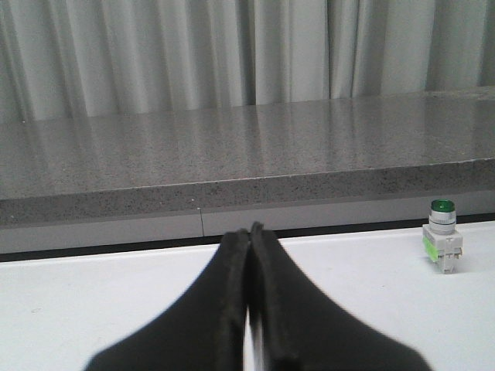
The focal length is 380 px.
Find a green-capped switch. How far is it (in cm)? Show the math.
Pixel: (442, 246)
Edges: (436, 199), (448, 272)
Apparent size = √((448 − 436)² + (272 − 199)²) = 74 px
Real size ≈ 8.4 cm
Depth = focal length × real size ÷ apparent size = 380 × 8.4 ÷ 74 = 43.1 cm
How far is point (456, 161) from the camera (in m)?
0.511
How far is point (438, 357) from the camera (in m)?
0.330
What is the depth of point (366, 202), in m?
0.537
